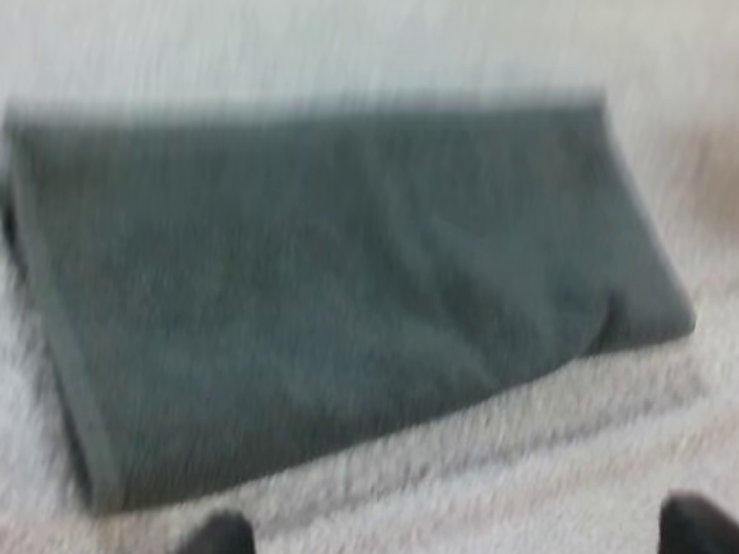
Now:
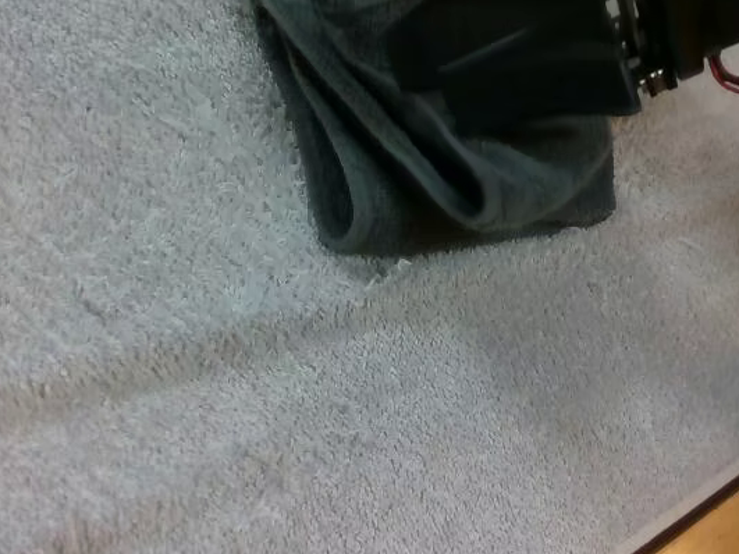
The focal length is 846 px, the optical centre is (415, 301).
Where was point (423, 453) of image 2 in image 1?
out of view
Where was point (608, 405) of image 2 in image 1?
out of view
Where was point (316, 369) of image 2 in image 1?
out of view
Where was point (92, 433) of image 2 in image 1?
out of view
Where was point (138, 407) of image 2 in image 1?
out of view
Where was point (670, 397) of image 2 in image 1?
out of view
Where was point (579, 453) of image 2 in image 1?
out of view
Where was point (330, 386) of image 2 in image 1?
out of view
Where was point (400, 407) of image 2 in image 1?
out of view
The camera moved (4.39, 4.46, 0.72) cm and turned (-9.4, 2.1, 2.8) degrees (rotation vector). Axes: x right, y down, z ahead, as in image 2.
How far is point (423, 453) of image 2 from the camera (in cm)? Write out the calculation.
In image 1: out of view, so can't triangulate
Depth by eye ≈ 31.9 cm
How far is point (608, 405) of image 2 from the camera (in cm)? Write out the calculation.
In image 1: out of view, so can't triangulate
Depth by eye ≈ 37.5 cm
